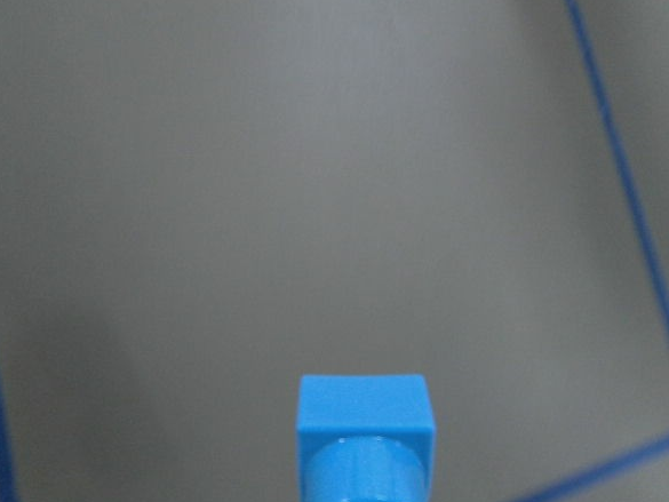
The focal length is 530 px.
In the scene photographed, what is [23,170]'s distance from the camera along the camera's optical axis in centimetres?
27.3

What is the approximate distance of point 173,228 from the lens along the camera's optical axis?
0.29m

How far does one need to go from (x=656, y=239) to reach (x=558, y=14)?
6.37 inches

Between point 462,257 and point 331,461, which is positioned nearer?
point 331,461

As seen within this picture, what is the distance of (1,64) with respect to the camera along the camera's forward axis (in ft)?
0.91

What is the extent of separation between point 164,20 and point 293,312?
18.0 cm

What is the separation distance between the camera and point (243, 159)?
0.981 ft

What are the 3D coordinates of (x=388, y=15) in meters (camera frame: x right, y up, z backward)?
(0.033, 0.145, -0.329)

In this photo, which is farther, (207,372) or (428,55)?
(428,55)

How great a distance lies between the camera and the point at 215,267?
288mm

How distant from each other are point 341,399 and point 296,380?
0.465 ft

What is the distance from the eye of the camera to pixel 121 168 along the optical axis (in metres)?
0.28

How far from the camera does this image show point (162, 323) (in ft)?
0.91

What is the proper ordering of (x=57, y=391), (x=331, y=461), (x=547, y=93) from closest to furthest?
(x=331, y=461) → (x=57, y=391) → (x=547, y=93)

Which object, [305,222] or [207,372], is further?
[305,222]

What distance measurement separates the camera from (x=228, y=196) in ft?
0.97

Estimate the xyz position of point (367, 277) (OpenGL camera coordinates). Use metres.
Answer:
(0.019, -0.015, -0.306)

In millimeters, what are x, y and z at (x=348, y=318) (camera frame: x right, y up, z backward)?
(8, -38, -300)

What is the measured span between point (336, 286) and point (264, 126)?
10.0 cm

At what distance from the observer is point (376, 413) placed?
14.5cm

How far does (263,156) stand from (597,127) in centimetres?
22.0

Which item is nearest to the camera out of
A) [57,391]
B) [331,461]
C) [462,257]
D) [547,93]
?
[331,461]

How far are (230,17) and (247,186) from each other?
3.96 inches
